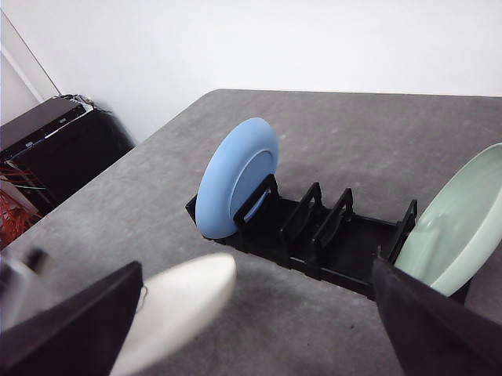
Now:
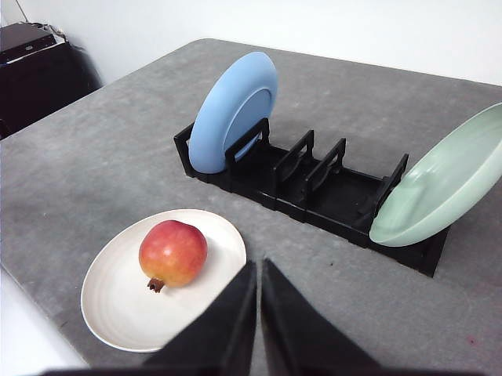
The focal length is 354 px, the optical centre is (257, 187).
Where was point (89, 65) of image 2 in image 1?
[118, 126]
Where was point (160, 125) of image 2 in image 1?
[178, 187]
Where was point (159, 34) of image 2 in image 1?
[174, 92]
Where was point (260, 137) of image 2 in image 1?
[269, 192]
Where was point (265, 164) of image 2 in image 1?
[278, 219]
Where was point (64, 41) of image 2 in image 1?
[92, 108]
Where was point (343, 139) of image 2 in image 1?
[348, 189]
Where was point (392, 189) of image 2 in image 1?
[407, 234]
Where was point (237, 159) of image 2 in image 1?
[247, 220]
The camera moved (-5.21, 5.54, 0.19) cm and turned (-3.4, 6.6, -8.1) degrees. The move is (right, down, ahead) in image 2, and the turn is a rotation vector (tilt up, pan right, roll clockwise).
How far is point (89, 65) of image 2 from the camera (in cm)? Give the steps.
In image 1: (118, 126)
Lens distortion: small
Without the rotation = (118, 126) rotated by (3.4, -6.6, 8.1) degrees = (79, 77)
Parallax in y = 77 - 65 = 12 px
Pixels from centre = 77 - 187 = -110 px
Depth = (focal length * move down - pixels from centre * move ahead) / parallax = (354 * 5.54 - (-110) * 0.19) / 12 = (1961.16 - (-20.9)) / 12 = 1982.06 / 12 = 165.2 cm
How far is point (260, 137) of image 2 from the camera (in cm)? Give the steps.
In image 1: (269, 192)
Lens distortion: small
Without the rotation = (269, 192) rotated by (3.4, -6.6, 8.1) degrees = (229, 170)
Parallax in y = 170 - 137 = 33 px
Pixels from centre = 170 - 187 = -17 px
Depth = (focal length * move down - pixels from centre * move ahead) / parallax = (354 * 5.54 - (-17) * 0.19) / 33 = (1961.16 - (-3.23)) / 33 = 1964.39 / 33 = 59.5 cm
